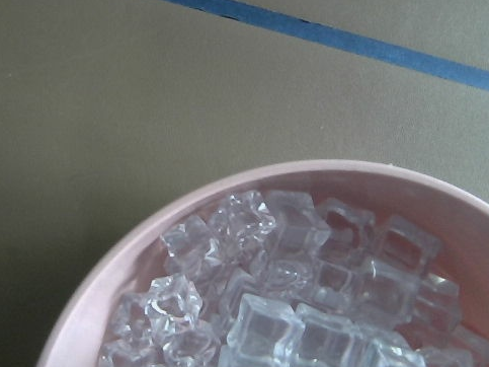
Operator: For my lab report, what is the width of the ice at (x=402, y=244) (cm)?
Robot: Looks like 2.5 cm.
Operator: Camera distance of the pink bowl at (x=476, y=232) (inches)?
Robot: The depth is 6.7 in.
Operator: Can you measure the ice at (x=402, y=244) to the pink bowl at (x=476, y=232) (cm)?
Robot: I'd say 3.5 cm.
